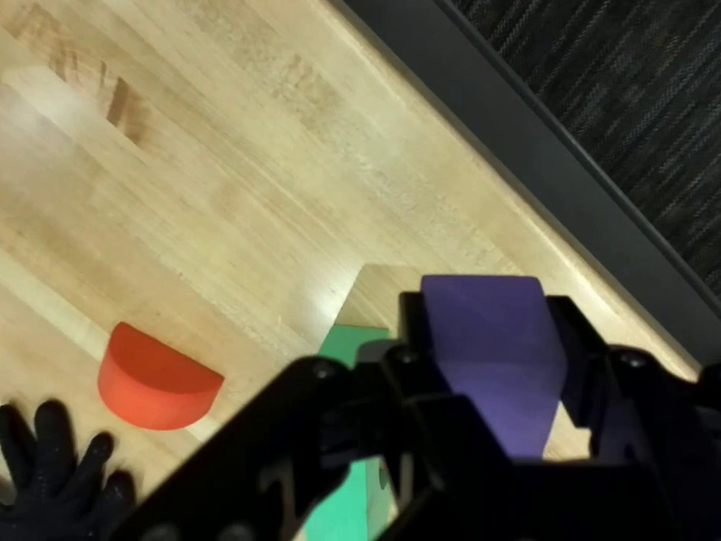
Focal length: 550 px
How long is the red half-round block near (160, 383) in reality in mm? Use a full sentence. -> The estimate for the length of the red half-round block near (160, 383) is 75 millimetres.
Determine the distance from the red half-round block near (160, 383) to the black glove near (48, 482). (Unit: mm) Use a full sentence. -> The 3D distance between the red half-round block near (160, 383) and the black glove near (48, 482) comes to 174 millimetres.
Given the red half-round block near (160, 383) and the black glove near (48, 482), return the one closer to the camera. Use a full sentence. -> Measured from the camera, the closer of the red half-round block near (160, 383) and the black glove near (48, 482) is the red half-round block.
